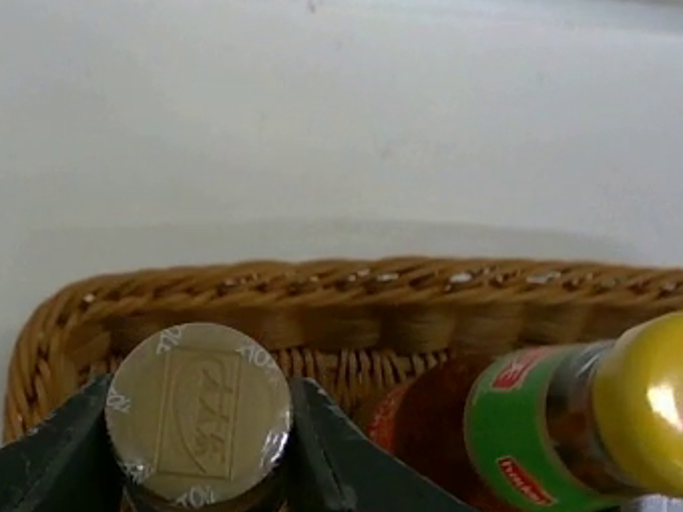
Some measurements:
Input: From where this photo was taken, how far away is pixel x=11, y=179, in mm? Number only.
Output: 331
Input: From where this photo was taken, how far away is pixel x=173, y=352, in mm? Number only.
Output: 118
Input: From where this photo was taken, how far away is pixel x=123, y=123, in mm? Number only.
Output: 352
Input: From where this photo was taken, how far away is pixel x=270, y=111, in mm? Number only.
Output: 370
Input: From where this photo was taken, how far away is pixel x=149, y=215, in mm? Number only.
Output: 339
